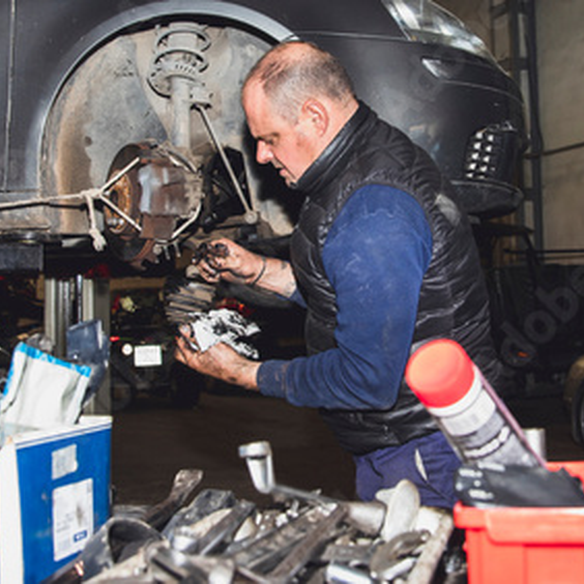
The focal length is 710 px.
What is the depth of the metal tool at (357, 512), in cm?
113.2
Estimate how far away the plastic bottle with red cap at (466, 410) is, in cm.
92.7
